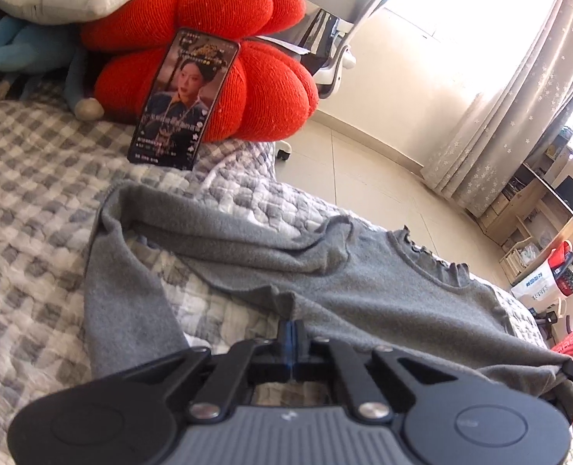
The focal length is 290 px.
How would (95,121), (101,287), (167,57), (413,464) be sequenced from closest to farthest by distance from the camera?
(413,464)
(101,287)
(167,57)
(95,121)

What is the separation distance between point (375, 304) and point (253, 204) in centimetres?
14.4

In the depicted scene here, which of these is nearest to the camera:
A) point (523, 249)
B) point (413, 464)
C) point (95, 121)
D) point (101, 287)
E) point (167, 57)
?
point (413, 464)

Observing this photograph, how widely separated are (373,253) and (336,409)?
25.8 centimetres

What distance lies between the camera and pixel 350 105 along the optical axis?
1979 mm

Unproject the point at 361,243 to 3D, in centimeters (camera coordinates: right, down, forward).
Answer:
(8.0, 1.1, 30.5)

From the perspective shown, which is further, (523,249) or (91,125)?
(523,249)

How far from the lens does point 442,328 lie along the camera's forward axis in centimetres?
21.4

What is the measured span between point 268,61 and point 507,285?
204.1 cm

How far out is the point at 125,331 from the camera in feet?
0.449

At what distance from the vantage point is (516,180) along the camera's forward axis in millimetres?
1814

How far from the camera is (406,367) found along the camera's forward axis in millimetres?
79

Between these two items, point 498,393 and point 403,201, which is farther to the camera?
point 403,201

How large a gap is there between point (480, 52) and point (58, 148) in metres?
2.507

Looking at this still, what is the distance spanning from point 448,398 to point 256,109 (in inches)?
13.73

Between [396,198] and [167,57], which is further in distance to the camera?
[396,198]

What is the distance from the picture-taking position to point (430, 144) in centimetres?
204.4

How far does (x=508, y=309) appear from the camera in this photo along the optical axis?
36.3 cm

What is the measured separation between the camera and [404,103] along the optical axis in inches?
74.96

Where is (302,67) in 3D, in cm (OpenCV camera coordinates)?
(2.5, -28.1, 43.1)

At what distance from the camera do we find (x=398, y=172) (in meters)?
1.977

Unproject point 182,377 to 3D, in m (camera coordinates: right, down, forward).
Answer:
(-0.030, 0.040, 0.071)

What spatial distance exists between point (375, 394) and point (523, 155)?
257.4cm
